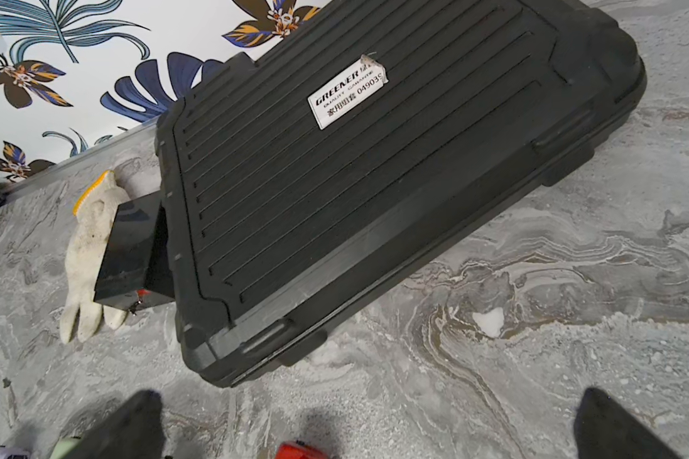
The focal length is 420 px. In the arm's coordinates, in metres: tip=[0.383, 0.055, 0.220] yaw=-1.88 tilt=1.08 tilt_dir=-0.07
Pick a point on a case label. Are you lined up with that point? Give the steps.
Case label: pixel (355, 84)
Where the gripper would land, going straight down: (511, 446)
Offset right in the image ≈ -0.072 m
Offset up in the image ≈ 0.231 m
Image right, in the arm's axes = (cos(yaw), sin(yaw)) = (cos(-1.88), sin(-1.88)) = (-0.304, -0.953)
Image up, in the arm's axes = (-sin(yaw), cos(yaw)) = (0.953, -0.304)
Move = offset right × image right + offset up × image up = -0.072 × (-0.304, -0.953) + 0.231 × (0.953, -0.304) = (0.242, -0.002) m
Goal = tip + move = (0.383, 0.055) + (0.242, -0.002) = (0.625, 0.053) m
Distance to move = √(0.242² + (-0.002)²) = 0.242 m
Lined up (within 0.02 m)? 0.242 ≥ 0.02, so no
